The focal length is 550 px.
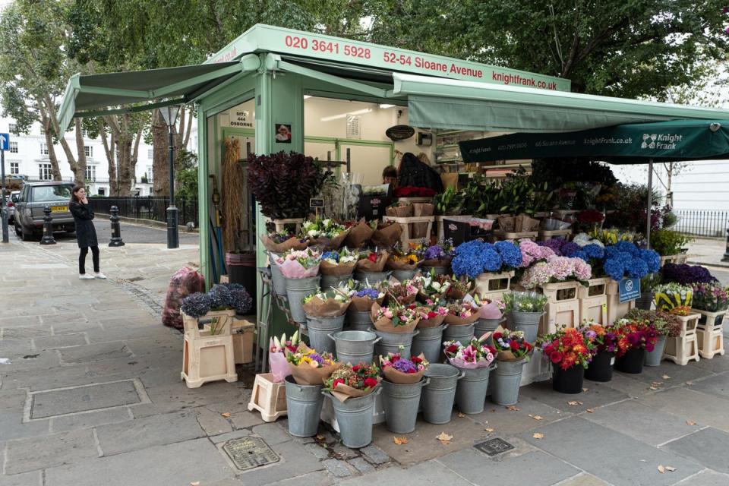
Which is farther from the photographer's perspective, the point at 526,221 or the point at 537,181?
the point at 537,181

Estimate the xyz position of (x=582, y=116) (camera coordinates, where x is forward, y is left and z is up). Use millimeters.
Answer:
(5070, -2019, 1169)

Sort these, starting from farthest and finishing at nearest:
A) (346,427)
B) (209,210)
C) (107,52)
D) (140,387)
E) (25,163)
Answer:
(25,163), (107,52), (209,210), (140,387), (346,427)

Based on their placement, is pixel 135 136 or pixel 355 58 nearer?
pixel 355 58

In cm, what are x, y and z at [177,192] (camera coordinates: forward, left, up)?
(2147, 733, 198)

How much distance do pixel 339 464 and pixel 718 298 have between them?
183 inches

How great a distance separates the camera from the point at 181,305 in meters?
5.20

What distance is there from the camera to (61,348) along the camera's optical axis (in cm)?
642

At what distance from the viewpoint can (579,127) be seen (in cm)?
526

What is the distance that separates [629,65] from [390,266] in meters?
6.31

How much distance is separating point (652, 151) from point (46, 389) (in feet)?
20.6

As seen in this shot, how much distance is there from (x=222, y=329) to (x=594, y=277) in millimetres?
3840

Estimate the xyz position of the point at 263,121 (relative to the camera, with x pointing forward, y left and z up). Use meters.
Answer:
(5.64, 1.04, 1.25)

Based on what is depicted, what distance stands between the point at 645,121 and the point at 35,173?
72231mm

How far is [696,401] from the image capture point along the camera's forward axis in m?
4.84

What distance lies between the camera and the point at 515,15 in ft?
31.1

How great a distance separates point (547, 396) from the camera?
4.89 meters

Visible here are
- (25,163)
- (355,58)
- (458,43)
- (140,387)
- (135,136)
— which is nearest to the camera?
(140,387)

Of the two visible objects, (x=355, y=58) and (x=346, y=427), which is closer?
(x=346, y=427)

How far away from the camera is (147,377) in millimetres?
5449

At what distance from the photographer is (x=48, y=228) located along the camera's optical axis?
55.9ft

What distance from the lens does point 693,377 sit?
5.46 meters

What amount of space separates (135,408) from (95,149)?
7619cm
